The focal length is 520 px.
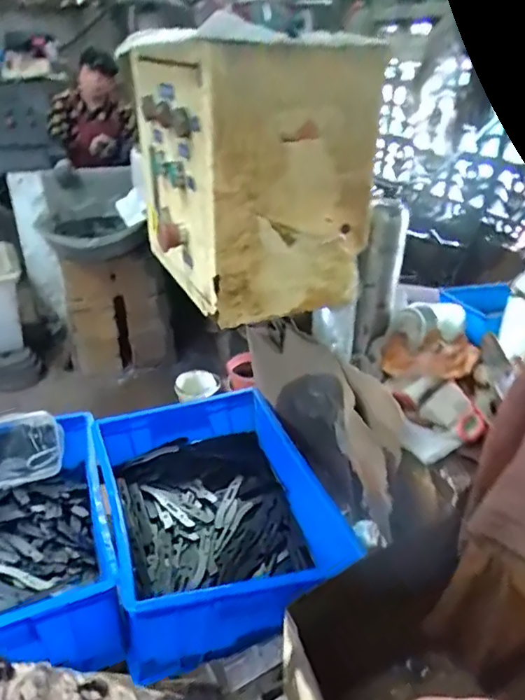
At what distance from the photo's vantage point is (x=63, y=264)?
7.328 ft

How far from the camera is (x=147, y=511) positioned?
83.3 cm

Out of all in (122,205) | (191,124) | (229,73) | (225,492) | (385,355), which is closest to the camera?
(229,73)

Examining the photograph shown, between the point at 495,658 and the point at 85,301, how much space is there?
7.318ft

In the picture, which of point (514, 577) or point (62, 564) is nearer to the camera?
point (514, 577)

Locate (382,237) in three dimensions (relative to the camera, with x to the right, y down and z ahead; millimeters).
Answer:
(169, -159, 735)

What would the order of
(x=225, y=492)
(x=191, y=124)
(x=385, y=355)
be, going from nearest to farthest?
1. (x=191, y=124)
2. (x=385, y=355)
3. (x=225, y=492)

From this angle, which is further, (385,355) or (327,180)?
(385,355)

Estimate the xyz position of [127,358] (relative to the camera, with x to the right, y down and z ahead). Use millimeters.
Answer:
(-652, 42, 2522)

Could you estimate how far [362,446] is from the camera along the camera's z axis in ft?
2.12

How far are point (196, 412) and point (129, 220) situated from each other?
180.2 centimetres

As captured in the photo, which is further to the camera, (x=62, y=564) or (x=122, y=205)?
(x=122, y=205)

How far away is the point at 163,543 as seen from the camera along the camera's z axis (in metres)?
0.77

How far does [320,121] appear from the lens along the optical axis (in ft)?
1.79

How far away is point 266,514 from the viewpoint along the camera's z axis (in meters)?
0.84

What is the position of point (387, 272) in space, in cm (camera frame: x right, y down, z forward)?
(18.1, -11.2, 75.6)

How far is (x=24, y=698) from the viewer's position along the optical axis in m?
0.28

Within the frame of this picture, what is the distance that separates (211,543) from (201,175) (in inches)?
20.98

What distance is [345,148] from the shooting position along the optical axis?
57.3cm

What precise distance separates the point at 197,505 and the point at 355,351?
1.179ft

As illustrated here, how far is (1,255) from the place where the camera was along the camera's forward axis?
7.831ft

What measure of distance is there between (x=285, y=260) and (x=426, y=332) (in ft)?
0.96

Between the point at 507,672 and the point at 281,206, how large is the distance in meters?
0.55
